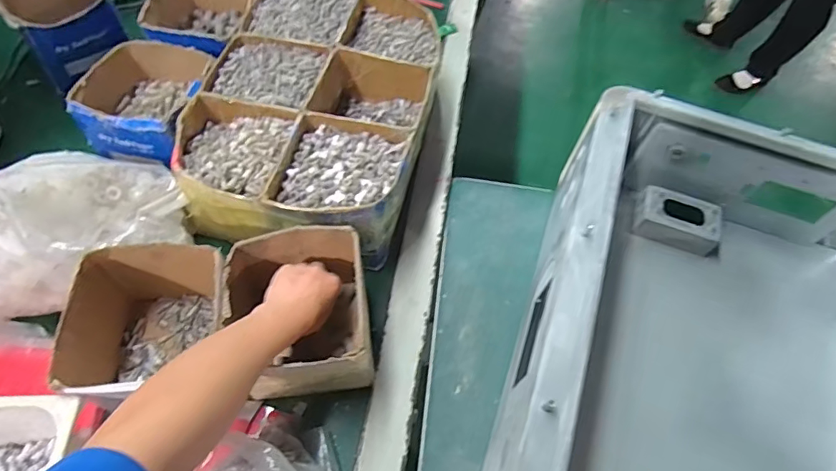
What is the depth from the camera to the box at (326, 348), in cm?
52.0
